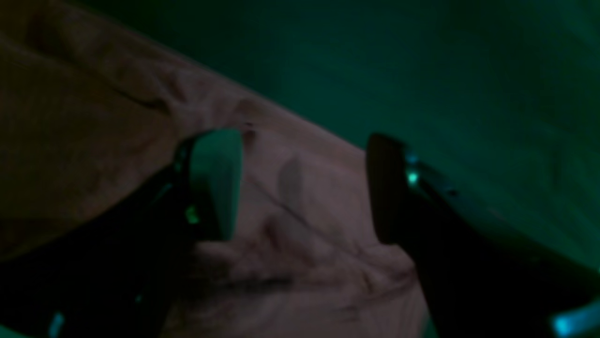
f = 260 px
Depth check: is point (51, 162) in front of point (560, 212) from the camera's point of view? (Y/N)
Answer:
Y
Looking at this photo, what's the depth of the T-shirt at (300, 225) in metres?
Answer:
0.193
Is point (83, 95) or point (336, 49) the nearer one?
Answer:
point (83, 95)
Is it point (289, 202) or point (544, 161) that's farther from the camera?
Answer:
point (544, 161)
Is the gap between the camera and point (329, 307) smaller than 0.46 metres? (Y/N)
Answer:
Y
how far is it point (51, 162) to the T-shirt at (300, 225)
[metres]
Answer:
0.158
